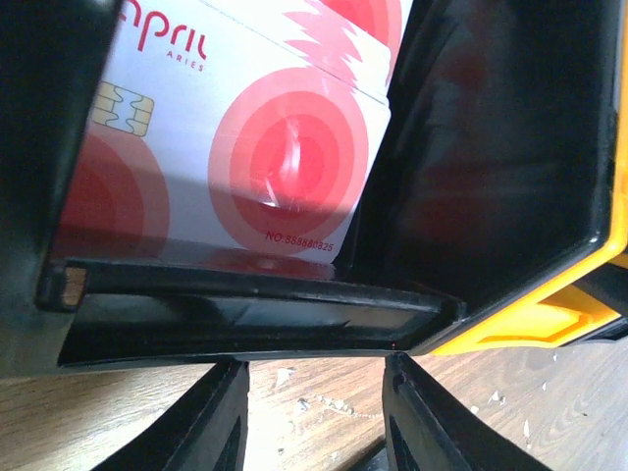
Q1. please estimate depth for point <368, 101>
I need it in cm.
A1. ~11.9 centimeters

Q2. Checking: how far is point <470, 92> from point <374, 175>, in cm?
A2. ~4.3 centimeters

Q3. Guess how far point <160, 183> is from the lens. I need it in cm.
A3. ~9.2 centimeters

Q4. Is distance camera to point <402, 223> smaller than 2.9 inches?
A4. No

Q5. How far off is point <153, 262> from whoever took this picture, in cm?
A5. ~6.3 centimeters

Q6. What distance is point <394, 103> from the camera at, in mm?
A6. ~148 millimeters

